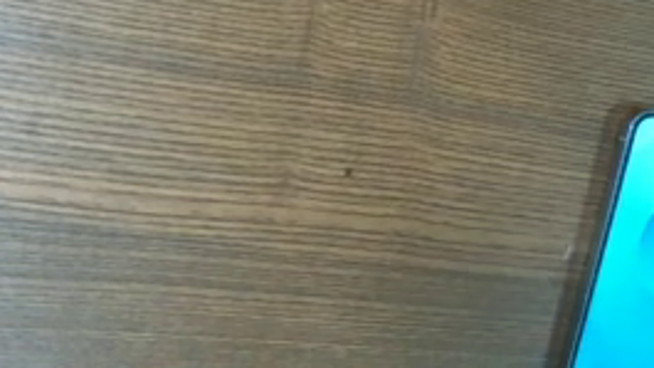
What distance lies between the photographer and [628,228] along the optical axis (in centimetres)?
27.6

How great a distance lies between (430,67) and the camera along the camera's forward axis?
0.267 metres

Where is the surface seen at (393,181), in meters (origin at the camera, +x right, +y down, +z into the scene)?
(0.023, -0.001, 0.273)

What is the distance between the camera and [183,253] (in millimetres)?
271

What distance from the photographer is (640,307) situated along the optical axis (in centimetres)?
28.2

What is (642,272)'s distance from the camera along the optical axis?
0.280m

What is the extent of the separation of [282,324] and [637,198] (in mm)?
132

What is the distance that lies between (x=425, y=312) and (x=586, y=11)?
120mm

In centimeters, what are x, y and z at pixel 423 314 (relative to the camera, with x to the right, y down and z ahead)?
(3.5, 4.6, 28.3)

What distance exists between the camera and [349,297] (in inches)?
11.00

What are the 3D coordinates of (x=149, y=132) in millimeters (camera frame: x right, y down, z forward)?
(-54, -17, 263)

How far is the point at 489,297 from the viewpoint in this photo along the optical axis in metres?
0.284

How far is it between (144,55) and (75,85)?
0.073 feet

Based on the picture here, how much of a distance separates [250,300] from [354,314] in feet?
0.116

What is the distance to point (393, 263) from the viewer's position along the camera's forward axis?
0.915 ft

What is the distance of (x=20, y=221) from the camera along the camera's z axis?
10.43 inches

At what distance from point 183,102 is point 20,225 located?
0.062 metres
